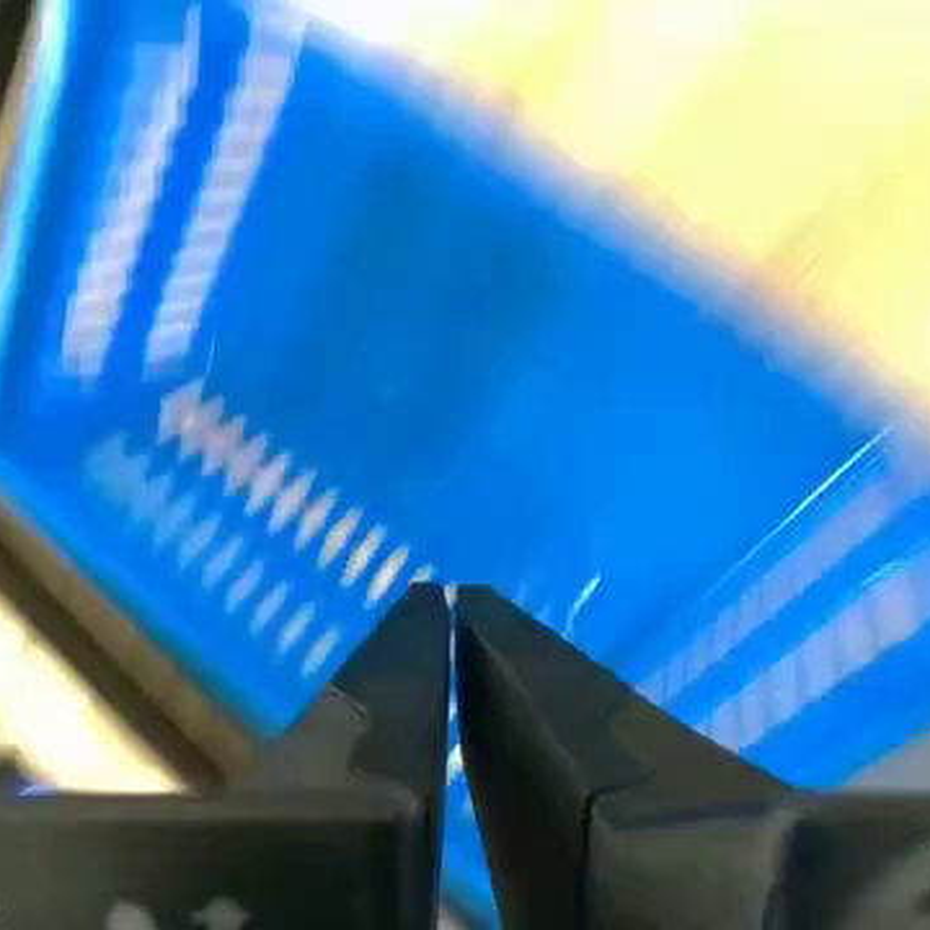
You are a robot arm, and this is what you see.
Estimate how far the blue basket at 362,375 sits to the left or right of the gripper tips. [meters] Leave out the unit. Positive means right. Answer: -0.013
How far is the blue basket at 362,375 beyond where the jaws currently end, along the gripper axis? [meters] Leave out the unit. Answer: 0.093
